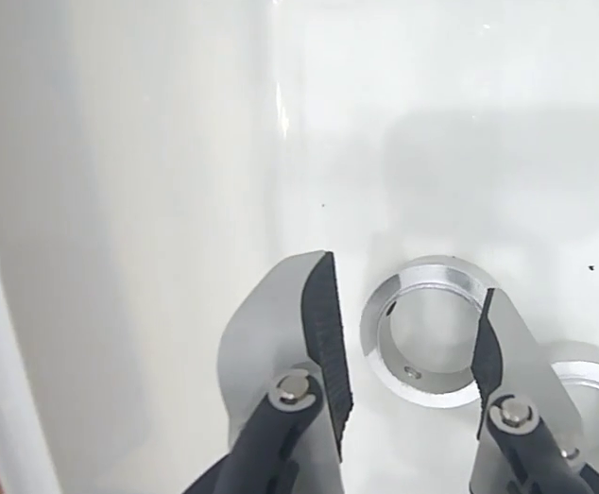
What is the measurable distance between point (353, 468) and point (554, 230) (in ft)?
0.403

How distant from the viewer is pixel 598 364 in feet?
0.381

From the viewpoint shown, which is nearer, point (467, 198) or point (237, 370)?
point (237, 370)

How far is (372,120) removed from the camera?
0.148 m

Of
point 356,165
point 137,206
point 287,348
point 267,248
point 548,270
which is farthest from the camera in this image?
point 137,206

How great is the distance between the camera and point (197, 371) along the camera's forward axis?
20.1 cm

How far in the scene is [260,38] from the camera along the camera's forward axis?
0.160 meters

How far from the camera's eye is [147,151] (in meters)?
0.188

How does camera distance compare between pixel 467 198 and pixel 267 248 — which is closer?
pixel 467 198

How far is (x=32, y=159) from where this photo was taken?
0.679 feet

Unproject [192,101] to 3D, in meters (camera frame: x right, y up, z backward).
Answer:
(-0.037, 0.050, -0.175)

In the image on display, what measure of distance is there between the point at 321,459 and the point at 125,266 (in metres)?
0.143

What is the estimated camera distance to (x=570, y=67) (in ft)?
0.395

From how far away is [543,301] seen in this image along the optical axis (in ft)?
0.438

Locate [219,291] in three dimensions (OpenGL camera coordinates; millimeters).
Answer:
(-31, -18, -188)

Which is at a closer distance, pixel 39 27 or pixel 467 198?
pixel 467 198

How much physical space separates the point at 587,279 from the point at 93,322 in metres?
0.201

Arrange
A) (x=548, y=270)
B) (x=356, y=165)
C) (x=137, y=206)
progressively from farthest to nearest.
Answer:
1. (x=137, y=206)
2. (x=356, y=165)
3. (x=548, y=270)

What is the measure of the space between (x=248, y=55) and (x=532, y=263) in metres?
0.116

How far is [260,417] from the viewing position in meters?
0.086

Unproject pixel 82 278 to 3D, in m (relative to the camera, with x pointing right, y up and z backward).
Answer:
(-0.091, -0.014, -0.212)

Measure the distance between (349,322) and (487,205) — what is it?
0.065m
